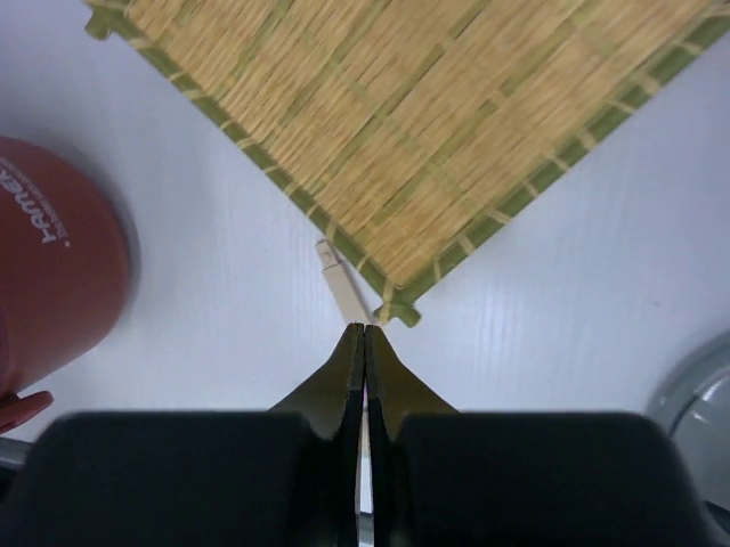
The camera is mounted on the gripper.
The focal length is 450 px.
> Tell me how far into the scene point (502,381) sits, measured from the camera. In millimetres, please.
249 mm from the camera.
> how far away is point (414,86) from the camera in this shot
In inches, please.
Approximately 8.2 in.
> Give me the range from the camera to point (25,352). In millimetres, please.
Roughly 213 mm from the viewpoint.
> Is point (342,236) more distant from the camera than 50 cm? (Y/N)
N
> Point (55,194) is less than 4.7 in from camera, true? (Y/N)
N
